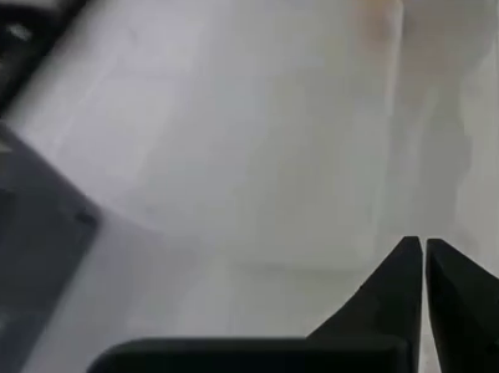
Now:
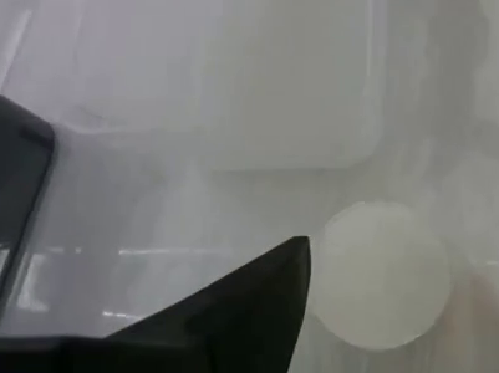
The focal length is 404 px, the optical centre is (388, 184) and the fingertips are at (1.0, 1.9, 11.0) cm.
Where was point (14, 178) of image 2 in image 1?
[61, 251]
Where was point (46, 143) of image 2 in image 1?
[91, 222]
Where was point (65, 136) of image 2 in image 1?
[107, 216]
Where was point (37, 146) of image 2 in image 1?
[84, 224]
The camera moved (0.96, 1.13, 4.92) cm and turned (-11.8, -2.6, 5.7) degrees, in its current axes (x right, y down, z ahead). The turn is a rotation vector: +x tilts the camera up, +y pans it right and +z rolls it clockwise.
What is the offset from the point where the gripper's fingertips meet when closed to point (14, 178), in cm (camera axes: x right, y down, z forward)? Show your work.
In image 1: (61, 251)
Lens distortion: small
Without the rotation = (61, 251) rotated by (11.8, 2.6, -5.7) degrees = (100, 196)
Disparity in x = 100 - 14 = 86 px
Pixels from centre = 100 - 388 = -288 px
Depth = (focal length × move right - pixels from centre × move ahead) / disparity = (404 × 0.96 - (-288) × 4.92) / 86 = (387.84 - (-1416.96)) / 86 = 1804.8 / 86 = 21.0 cm
Right of the camera ≈ -19.7 cm
Down from the camera ≈ -0.3 cm
Offset = (right, down, depth) - fingertips = (-19.7, -0.3, 21.0) - (1.0, 1.9, 11.0) = (-20.7, -2.2, 10.0) cm
Would closing now pinch that exact spot? no
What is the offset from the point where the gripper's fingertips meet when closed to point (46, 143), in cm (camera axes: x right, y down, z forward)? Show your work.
In image 1: (91, 222)
Lens distortion: small
Without the rotation = (91, 222) rotated by (11.8, 2.6, -5.7) degrees = (121, 166)
Disparity in x = 121 - 46 = 75 px
Pixels from centre = 121 - 388 = -267 px
Depth = (focal length × move right - pixels from centre × move ahead) / disparity = (404 × 0.96 - (-267) × 4.92) / 75 = (387.84 - (-1313.64)) / 75 = 1701.48 / 75 = 22.7 cm
Right of the camera ≈ -19.5 cm
Down from the camera ≈ -2.3 cm
Offset = (right, down, depth) - fingertips = (-19.5, -2.3, 22.7) - (1.0, 1.9, 11.0) = (-20.5, -4.2, 11.7) cm
Would closing now pinch that exact spot? no
